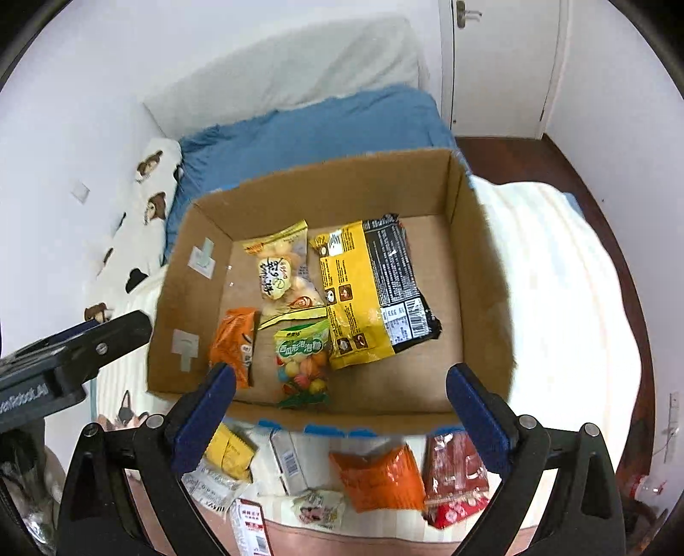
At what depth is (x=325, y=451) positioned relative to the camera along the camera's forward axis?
0.831 ft

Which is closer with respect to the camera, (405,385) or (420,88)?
(405,385)

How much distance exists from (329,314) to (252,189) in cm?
17.6

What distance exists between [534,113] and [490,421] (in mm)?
2175

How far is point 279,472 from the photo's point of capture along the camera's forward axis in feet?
0.823

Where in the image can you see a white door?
(505,64)

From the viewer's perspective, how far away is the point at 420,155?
233 millimetres

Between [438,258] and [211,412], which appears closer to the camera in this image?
[211,412]

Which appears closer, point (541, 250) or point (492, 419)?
point (492, 419)

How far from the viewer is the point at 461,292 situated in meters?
0.269

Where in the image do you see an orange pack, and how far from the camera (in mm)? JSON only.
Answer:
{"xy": [378, 477], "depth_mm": 201}

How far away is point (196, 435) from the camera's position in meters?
0.067

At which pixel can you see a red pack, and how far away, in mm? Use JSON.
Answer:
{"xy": [458, 483], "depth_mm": 193}

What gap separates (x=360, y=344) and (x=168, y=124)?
5.768ft

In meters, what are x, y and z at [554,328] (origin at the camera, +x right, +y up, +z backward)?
(0.238, -0.044, -0.222)

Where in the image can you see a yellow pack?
(231, 456)

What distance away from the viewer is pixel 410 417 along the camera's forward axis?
0.222 meters

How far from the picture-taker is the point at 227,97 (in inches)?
42.68

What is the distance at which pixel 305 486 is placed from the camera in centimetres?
24.0

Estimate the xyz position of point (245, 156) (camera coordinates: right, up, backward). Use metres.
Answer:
(-0.486, 0.657, -1.113)

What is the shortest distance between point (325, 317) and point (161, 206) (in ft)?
3.818
